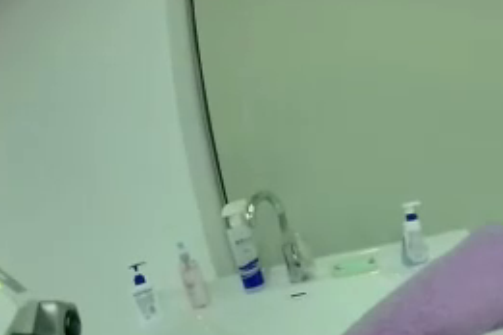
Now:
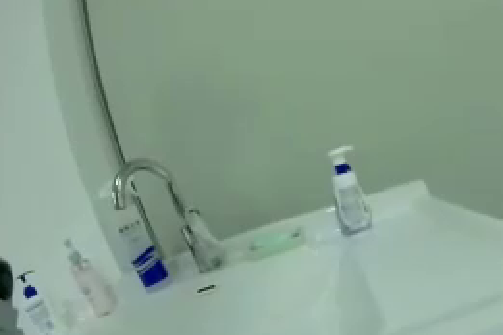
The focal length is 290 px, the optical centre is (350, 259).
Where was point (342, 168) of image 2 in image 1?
[411, 216]
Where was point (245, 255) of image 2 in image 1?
[331, 272]
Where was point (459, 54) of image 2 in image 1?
[500, 126]
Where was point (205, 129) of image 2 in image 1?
[295, 169]
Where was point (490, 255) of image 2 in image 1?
out of view
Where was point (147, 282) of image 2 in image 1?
[248, 285]
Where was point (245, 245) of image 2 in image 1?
[331, 265]
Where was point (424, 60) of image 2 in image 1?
[472, 130]
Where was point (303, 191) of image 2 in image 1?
[367, 227]
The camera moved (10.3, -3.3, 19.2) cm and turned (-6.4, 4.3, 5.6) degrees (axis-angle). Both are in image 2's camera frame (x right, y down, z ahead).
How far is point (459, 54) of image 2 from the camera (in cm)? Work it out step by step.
Match in image 1: (500, 126)
Lens distortion: too large to triangulate
Estimated depth ≈ 73.2 cm
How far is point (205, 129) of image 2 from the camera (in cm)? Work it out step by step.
Match in image 1: (295, 169)
Lens distortion: too large to triangulate
Estimated depth ≈ 70.2 cm
